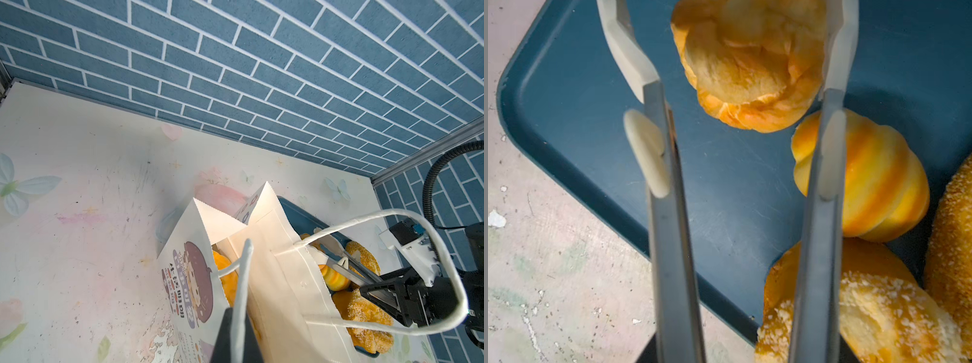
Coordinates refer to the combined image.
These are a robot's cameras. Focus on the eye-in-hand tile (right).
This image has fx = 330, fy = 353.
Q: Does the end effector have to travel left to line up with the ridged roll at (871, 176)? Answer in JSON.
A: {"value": false}
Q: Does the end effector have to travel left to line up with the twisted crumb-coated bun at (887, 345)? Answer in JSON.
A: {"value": false}
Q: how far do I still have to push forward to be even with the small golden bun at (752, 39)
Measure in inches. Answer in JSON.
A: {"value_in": 3.0}
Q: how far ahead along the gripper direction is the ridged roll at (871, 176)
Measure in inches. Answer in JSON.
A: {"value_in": 3.5}
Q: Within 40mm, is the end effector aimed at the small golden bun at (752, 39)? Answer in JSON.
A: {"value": false}
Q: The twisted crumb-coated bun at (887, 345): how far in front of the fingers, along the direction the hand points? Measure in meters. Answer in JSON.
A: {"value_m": 0.040}
